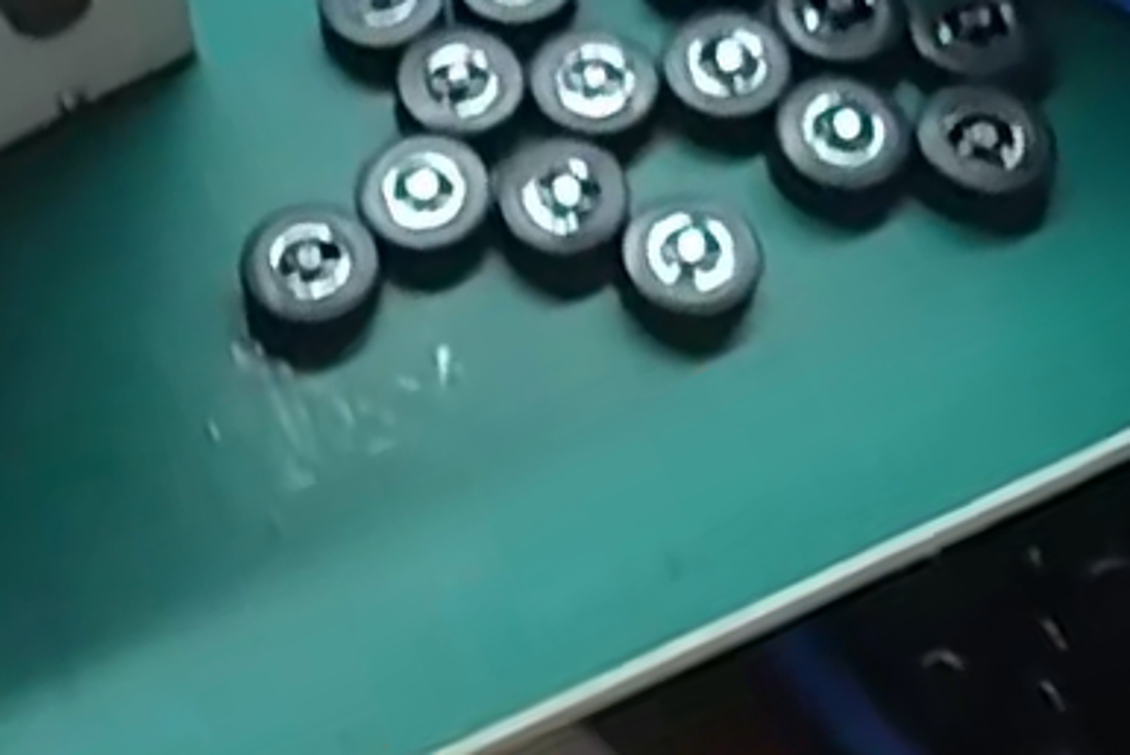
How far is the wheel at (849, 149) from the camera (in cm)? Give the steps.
Edges: (841, 76), (841, 221)
True size ≈ 4.2 cm
Size in the image = 221 - 76 = 145 px
Focal length ≈ 1650 px
Distance from the camera = focal length * true size / size in the image = 1650 * 4.2 / 145 = 47.8 cm
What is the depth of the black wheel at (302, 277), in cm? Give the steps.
Edges: (308, 204), (308, 369)
True size ≈ 4.6 cm
Size in the image = 369 - 204 = 165 px
Distance from the camera = focal length * true size / size in the image = 1650 * 4.6 / 165 = 46.0 cm
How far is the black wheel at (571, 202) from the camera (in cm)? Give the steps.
Edges: (562, 138), (562, 283)
True size ≈ 4.1 cm
Size in the image = 283 - 138 = 145 px
Distance from the camera = focal length * true size / size in the image = 1650 * 4.1 / 145 = 46.7 cm
